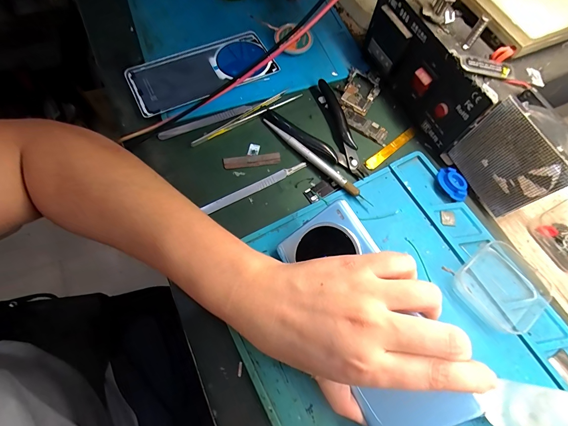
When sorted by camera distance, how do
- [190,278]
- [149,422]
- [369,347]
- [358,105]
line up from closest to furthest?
[369,347] → [190,278] → [358,105] → [149,422]

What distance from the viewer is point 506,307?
0.248m

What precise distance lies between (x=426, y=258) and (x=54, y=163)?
0.319 metres

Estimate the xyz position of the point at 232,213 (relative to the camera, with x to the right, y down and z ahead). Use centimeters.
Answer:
(-5.0, 0.0, 28.2)

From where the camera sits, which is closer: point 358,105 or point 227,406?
point 227,406

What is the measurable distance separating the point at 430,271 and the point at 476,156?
11.8 cm

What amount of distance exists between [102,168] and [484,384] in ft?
0.958

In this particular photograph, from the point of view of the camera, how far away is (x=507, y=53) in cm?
23.9

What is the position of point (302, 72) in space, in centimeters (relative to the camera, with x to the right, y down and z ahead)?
(2.2, -17.1, 35.6)

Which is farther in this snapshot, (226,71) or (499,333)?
(226,71)

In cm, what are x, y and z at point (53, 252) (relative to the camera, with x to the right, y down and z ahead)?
(-79.5, 13.6, 101.1)

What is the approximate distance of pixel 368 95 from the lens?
33.5 centimetres

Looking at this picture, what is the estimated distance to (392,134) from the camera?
0.321 m

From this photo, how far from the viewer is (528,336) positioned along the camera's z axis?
0.794ft

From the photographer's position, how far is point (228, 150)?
0.305 meters

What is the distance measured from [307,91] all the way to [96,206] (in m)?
0.249

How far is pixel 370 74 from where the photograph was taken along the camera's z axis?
345 millimetres

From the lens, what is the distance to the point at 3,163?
0.217 meters

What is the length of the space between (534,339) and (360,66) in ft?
1.067

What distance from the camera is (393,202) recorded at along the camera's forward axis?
0.286 meters

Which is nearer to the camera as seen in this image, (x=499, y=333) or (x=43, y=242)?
(x=499, y=333)

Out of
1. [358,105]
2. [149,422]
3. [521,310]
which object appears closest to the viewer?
[521,310]

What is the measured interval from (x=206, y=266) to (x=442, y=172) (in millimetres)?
246
